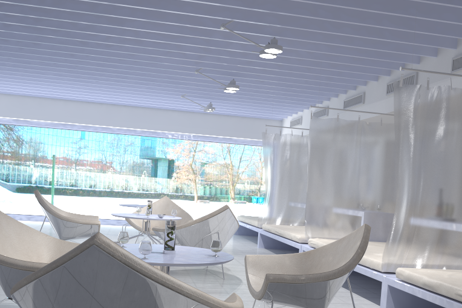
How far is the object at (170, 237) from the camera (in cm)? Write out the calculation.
Opposite edges: (170, 219), (169, 251)
Actual span ~ 17.9 cm
Span in the image = sqrt((170 - 169)**2 + (251 - 219)**2) = 32 px
Focal length ~ 540 px
Depth = focal length * actual span / span in the image = 540 * 17.9 / 32 = 302.1 cm
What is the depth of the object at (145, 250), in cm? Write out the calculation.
Opposite edges: (145, 239), (145, 258)
Actual span ~ 9.7 cm
Span in the image = 258 - 239 = 19 px
Depth = focal length * actual span / span in the image = 540 * 9.7 / 19 = 275.7 cm
